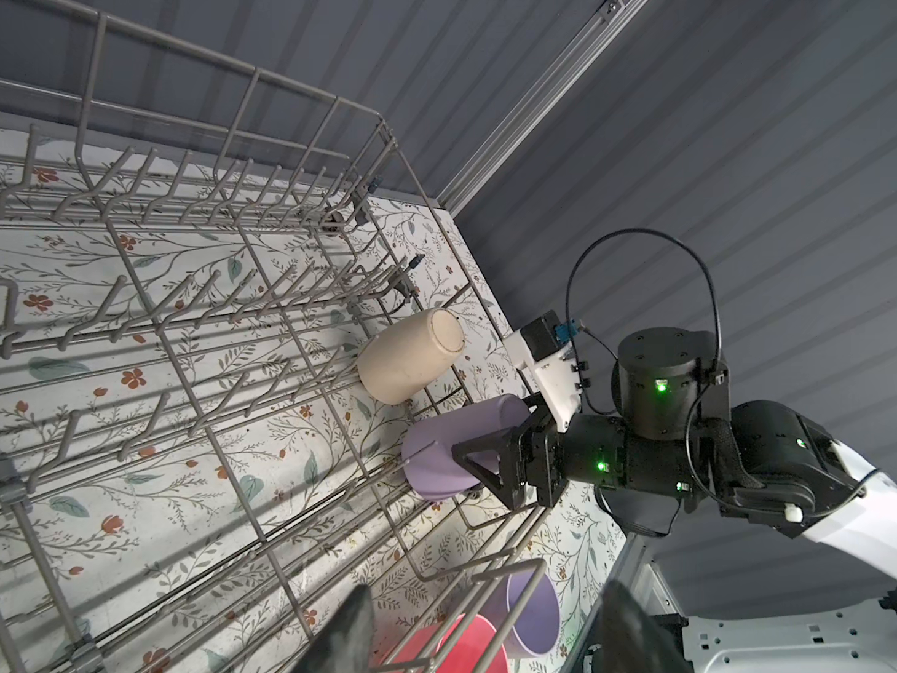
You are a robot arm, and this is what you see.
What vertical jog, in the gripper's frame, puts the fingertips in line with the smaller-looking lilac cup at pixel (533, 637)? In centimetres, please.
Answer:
It's 30.6 centimetres down in the gripper's frame.
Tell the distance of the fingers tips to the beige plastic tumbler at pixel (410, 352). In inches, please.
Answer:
approx 13.3 inches
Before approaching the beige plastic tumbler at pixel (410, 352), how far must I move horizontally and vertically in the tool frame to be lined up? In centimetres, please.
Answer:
Move 7.2 centimetres left and 8.4 centimetres down.
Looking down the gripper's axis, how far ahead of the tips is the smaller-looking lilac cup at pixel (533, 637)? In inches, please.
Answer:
About 7.3 inches, forward only.
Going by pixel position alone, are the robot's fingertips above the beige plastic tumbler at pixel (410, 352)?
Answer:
No.
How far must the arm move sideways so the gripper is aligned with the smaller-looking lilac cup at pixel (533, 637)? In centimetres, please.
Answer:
Probably 4.8 centimetres right.
